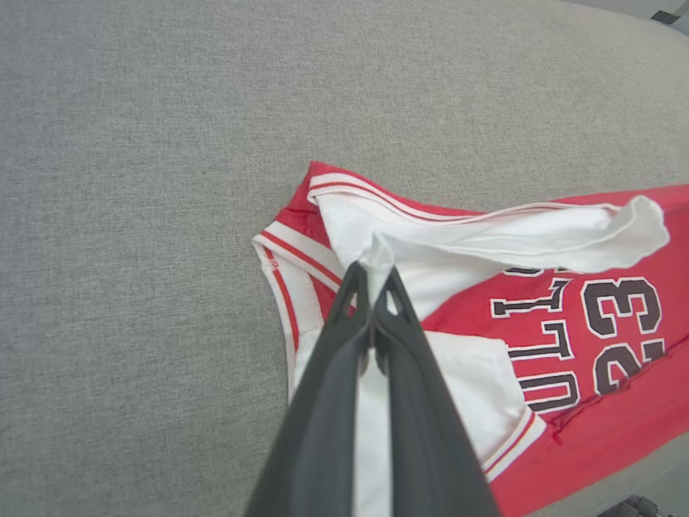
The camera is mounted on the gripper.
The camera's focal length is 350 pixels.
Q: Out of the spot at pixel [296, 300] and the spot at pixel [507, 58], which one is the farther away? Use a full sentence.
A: When the spot at pixel [296, 300] and the spot at pixel [507, 58] are compared by camera distance, the farther is the spot at pixel [507, 58].
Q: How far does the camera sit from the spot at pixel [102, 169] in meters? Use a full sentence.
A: From the viewpoint of this photo, the spot at pixel [102, 169] is 0.194 m away.
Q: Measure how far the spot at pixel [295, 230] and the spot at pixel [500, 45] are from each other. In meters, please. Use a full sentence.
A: The estimated distance from the spot at pixel [500, 45] to the spot at pixel [295, 230] is 0.274 m.
